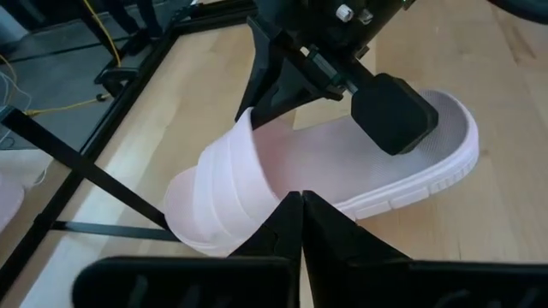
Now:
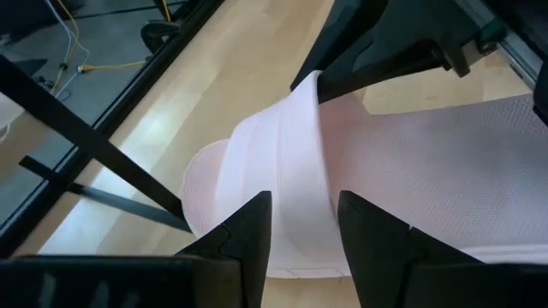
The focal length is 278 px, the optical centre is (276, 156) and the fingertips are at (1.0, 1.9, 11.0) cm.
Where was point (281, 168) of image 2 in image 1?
[236, 180]
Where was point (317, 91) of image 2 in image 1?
[251, 122]
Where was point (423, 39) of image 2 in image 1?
[303, 88]
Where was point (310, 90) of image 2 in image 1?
[246, 121]
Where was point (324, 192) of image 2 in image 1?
[268, 190]
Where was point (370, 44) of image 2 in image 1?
[277, 90]
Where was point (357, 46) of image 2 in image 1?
[270, 91]
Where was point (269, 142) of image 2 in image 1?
[224, 159]
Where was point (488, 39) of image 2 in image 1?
[338, 83]
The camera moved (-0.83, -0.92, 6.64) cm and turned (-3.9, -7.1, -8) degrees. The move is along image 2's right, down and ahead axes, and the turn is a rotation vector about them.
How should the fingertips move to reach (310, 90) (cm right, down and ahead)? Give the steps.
Same point in image 1: (246, 121)
Lens distortion: small
With the camera's turn undone = (246, 121) rotated by (3.9, 7.1, 8) degrees = (287, 100)
Shift in x = 287 − 310 = -23 px
Pixels from centre = 287 − 276 = 11 px
Depth = (focal length × move right − pixels from centre × move ahead) ÷ shift = (278 × (-0.83) − 11 × 6.64) ÷ (-23) = (-230.74 − 73.04) ÷ (-23) = -303.78 ÷ (-23) = 13.2 cm
Right of the camera = (x − centre x) × depth ÷ focal length = (310 − 276) × 13.2 ÷ 278 = 1.6 cm
Down from the camera = (y − centre y) × depth ÷ focal length = (90 − 156) × 13.2 ÷ 278 = -3.1 cm
From the fingertips = (right, down, depth) − fingertips = (1.6, -3.1, 13.2) − (1.0, 1.9, 11.0) = (0.6, -5.0, 2.2) cm
Between the fingers? no
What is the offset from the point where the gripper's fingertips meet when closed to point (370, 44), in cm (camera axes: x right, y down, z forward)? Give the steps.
Same point in image 1: (277, 90)
Lens distortion: small
With the camera's turn undone = (277, 90) rotated by (3.9, 7.1, 8) degrees = (323, 72)
Shift in x = 323 − 370 = -47 px
Pixels from centre = 323 − 276 = 47 px
Depth = (focal length × move right − pixels from centre × move ahead) ÷ shift = (278 × (-0.83) − 47 × 6.64) ÷ (-47) = (-230.74 − 312.08) ÷ (-47) = -542.82 ÷ (-47) = 11.5 cm
Right of the camera = (x − centre x) × depth ÷ focal length = (370 − 276) × 11.5 ÷ 278 = 3.9 cm
Down from the camera = (y − centre y) × depth ÷ focal length = (44 − 156) × 11.5 ÷ 278 = -4.6 cm
From the fingertips = (right, down, depth) − fingertips = (3.9, -4.6, 11.5) − (1.0, 1.9, 11.0) = (2.9, -6.5, 0.5) cm
Between the fingers? no
